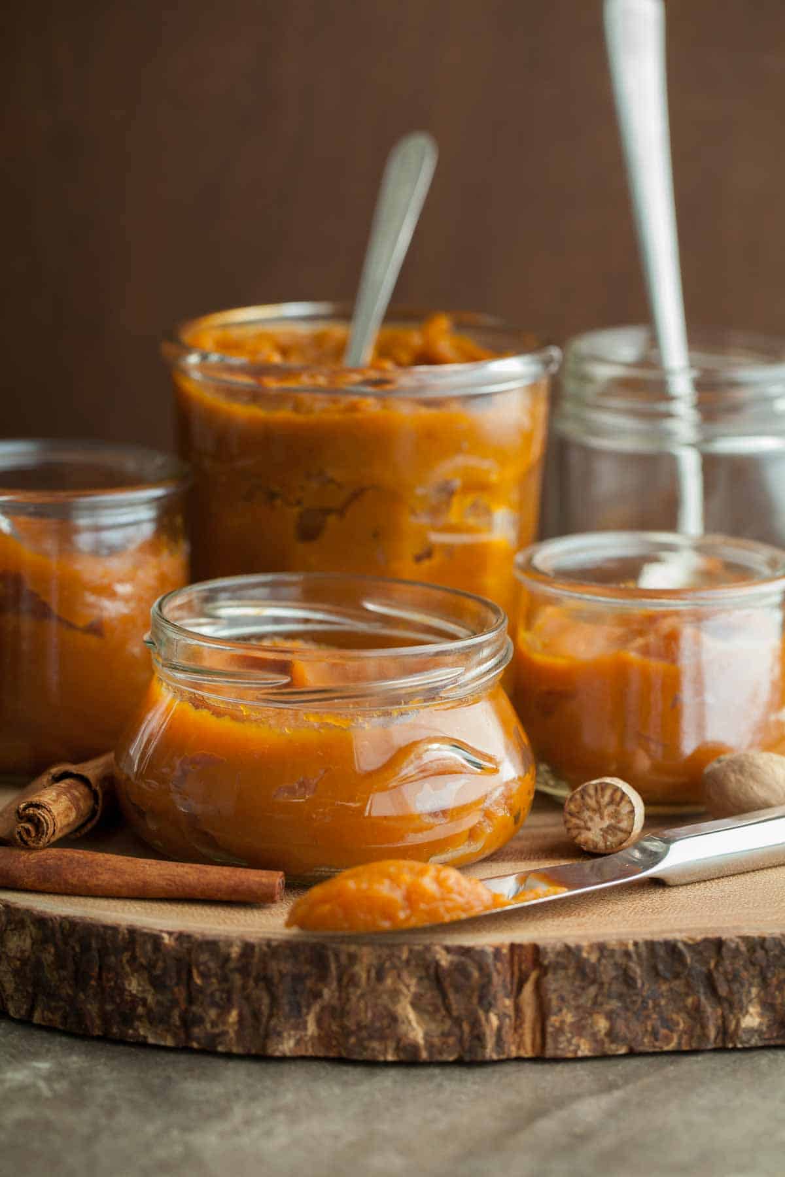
**Distance, the pumpkin butter seen at [325, 726] to the jar lip seen at [387, 379]?
A. 61 mm
B. 208 mm
C. 113 mm**
C. 113 mm

**What distance separates the pumpkin butter seen at [325, 726] from the camera?
A. 520 mm
B. 335 mm**
A. 520 mm

**Compared with the surface at [558, 19], is the surface at [102, 787] closer to the camera?
A. No
B. Yes**
B. Yes

**dist the silver metal utensil seen at [391, 237] to the surface at [558, 19]?
A. 51 mm
B. 139 mm
C. 84 mm**
B. 139 mm

**Give the depth of the silver metal utensil seen at [391, 237] relative to the camera.
A. 442 mm
B. 910 mm
C. 634 mm**
C. 634 mm

**What's the distance from my viewpoint to the jar lip seen at [387, 379]?
A. 324 mm
B. 588 mm**
B. 588 mm

